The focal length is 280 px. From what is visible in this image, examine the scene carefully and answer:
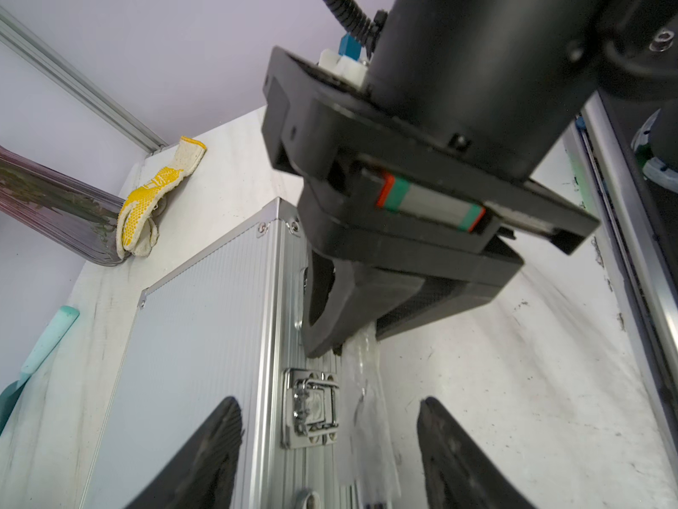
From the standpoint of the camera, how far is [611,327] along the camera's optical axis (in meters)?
0.166

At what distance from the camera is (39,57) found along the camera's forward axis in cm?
49.4

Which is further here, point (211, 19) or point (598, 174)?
point (211, 19)

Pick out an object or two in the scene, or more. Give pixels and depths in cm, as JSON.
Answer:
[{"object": "latch", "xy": [311, 407], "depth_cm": 12.3}]

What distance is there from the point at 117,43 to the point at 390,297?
646 mm

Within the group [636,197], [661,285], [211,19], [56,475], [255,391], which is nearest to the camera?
[255,391]

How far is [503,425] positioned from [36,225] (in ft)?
1.826

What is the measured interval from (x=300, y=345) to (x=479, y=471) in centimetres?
8.6

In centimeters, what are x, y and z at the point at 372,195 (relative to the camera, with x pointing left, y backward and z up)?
(-0.7, -6.3, 1.2)

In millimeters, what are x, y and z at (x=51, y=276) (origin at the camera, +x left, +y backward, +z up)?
(491, -480, -36)

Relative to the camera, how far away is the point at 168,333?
0.198m

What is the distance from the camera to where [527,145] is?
0.074 m

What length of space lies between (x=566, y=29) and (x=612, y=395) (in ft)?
0.578

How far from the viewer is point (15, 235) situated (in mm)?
448

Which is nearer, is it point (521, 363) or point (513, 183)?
point (513, 183)

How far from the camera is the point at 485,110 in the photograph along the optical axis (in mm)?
68

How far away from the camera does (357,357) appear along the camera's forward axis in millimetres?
112

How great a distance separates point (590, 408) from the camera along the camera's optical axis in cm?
15.7
